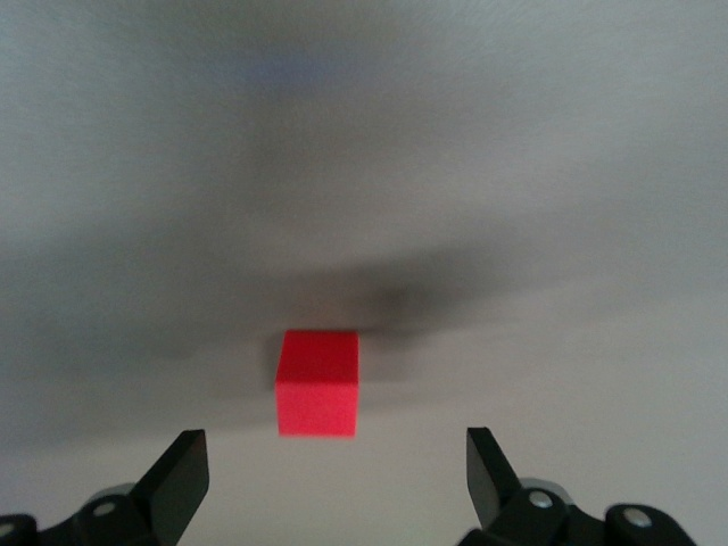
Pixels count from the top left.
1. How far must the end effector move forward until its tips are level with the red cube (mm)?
27
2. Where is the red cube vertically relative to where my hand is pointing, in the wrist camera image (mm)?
9 up
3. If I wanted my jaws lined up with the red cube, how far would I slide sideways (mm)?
10 left
